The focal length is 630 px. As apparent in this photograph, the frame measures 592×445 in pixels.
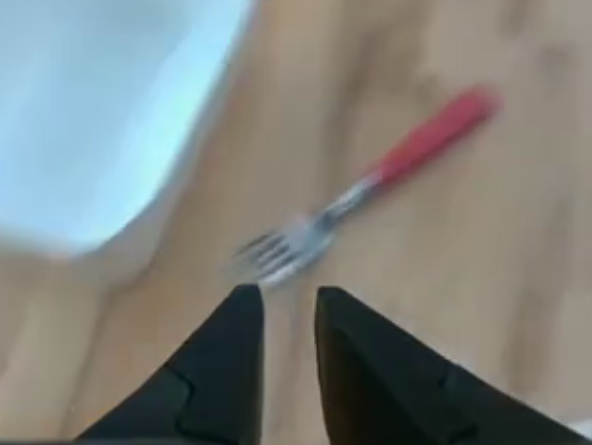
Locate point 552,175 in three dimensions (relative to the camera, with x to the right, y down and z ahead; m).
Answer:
(0.141, -0.026, 0.363)

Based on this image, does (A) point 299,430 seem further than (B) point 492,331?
No

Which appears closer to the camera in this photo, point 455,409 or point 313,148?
point 455,409

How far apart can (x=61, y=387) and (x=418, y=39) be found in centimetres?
28.7

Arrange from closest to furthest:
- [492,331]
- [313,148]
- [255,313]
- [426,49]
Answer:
[255,313] → [492,331] → [313,148] → [426,49]

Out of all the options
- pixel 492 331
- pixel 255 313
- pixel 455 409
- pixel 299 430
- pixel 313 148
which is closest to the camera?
pixel 455 409

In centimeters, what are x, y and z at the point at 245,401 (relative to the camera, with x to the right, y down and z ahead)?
(-0.5, 1.9, 6.7)

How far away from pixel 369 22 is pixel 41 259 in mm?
243

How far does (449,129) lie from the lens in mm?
363

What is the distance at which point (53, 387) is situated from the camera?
0.299 m

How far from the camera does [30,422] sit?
0.957 feet

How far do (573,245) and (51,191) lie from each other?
280 millimetres

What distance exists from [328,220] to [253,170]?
0.051 meters

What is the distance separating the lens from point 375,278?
33.3 cm

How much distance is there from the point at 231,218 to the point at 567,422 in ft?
0.626

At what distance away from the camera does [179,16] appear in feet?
1.204

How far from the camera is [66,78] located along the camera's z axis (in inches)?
14.14

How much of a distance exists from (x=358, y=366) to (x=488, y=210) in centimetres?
28.8

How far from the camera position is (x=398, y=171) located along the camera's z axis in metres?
0.351

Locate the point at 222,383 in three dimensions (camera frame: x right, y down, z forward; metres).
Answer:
(-0.008, 0.018, 0.069)

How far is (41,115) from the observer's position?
0.349m

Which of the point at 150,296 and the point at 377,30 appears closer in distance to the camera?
the point at 150,296

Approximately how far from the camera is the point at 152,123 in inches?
13.95
